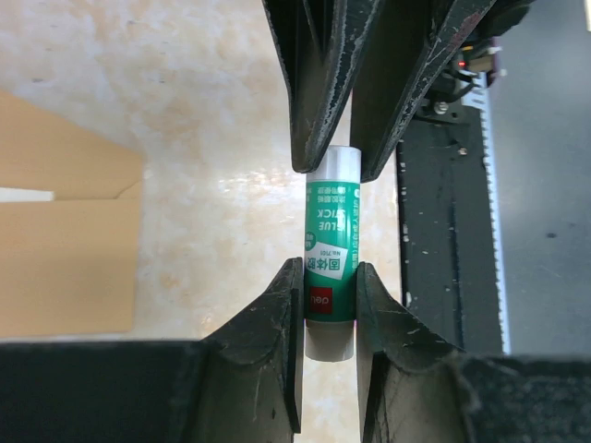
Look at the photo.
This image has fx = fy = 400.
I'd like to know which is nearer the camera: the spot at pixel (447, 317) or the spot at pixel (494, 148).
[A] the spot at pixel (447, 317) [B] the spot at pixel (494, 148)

A

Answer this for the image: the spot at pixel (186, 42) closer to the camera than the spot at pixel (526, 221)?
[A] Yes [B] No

A

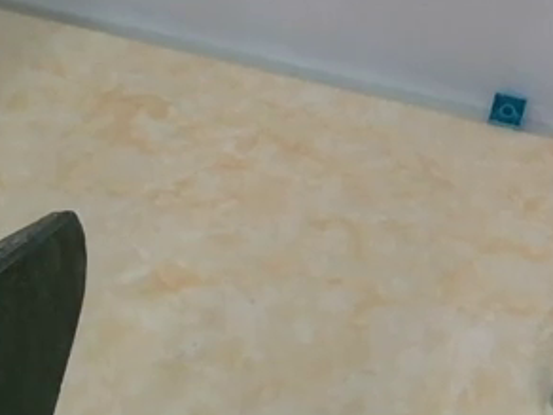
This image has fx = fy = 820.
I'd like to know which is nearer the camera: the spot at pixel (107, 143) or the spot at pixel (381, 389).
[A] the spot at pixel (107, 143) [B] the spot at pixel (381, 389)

B

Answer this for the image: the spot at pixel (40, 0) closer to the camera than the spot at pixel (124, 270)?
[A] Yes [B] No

B

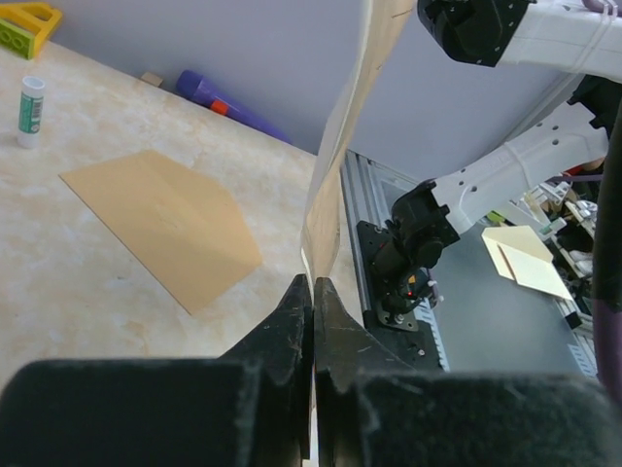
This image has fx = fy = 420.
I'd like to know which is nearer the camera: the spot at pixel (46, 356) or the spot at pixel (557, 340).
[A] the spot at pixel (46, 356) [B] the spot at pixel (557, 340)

A

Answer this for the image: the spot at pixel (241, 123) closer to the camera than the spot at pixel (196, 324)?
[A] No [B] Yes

A

